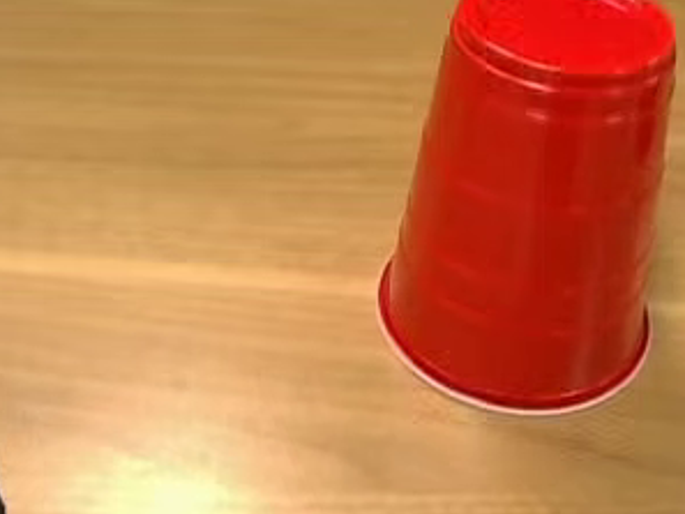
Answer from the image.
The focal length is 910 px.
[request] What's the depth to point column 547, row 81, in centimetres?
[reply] I'd estimate 22.3 centimetres.
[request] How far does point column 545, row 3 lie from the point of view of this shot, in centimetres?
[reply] 24.7 centimetres from the camera.
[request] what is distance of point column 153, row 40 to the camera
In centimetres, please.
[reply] That's 45.0 centimetres.
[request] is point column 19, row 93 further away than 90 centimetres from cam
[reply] nope
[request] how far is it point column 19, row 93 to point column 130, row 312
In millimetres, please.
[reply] roughly 154 millimetres
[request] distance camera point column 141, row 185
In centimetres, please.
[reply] 36.5 centimetres or so.
